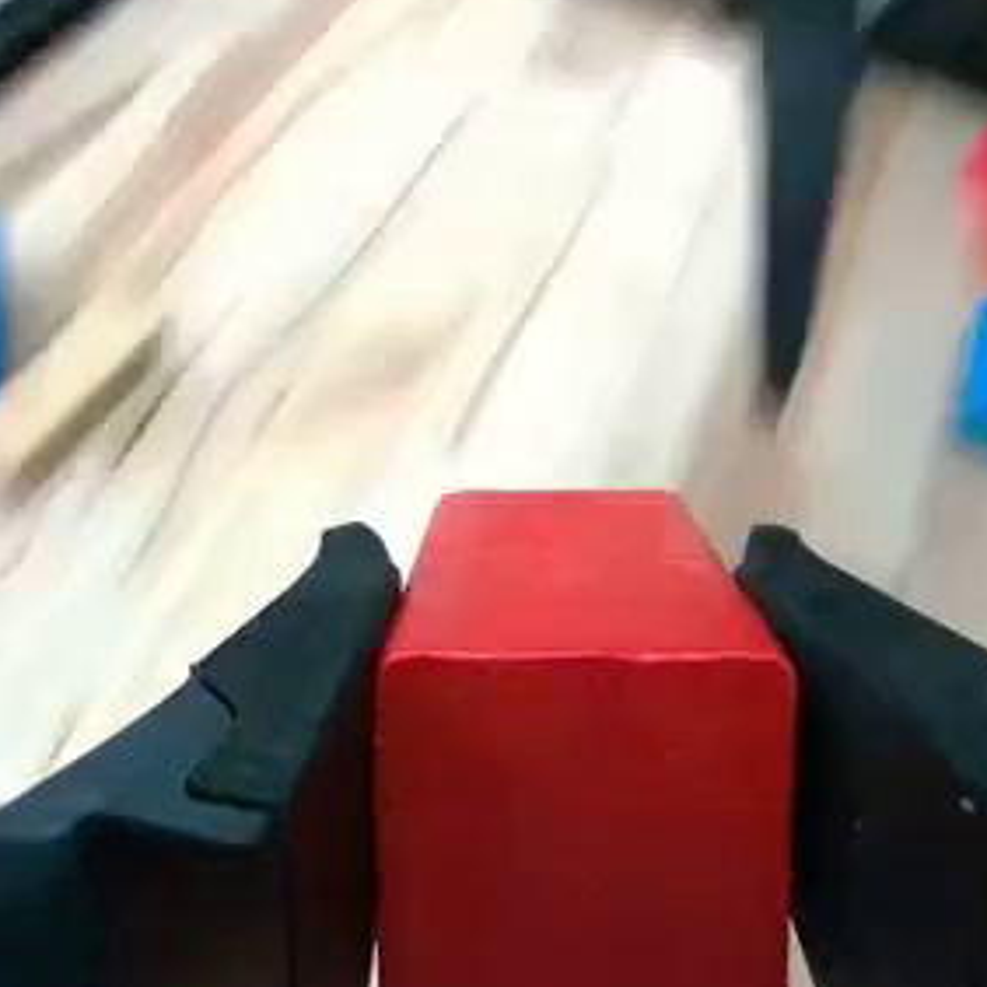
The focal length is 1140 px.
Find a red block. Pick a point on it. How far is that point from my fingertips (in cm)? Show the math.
Where the fingertips would meet: pixel (556, 589), depth: about 11.0 cm
Red block: pixel (586, 750), depth: about 7.5 cm
Forward = object depth - fingertip depth = 7.5 - 11.0 = -3.5 cm
Right of the fingertips: about -0.1 cm
Down from the fingertips: about 0.5 cm
Total distance = sqrt(forward^2 + right^2 + down^2) = sqrt((-3.5)^2 + (-0.1)^2 + 0.5^2) = 3.5 cm
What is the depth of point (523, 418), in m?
0.408
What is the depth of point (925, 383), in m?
0.445
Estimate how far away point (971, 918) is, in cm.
6.3
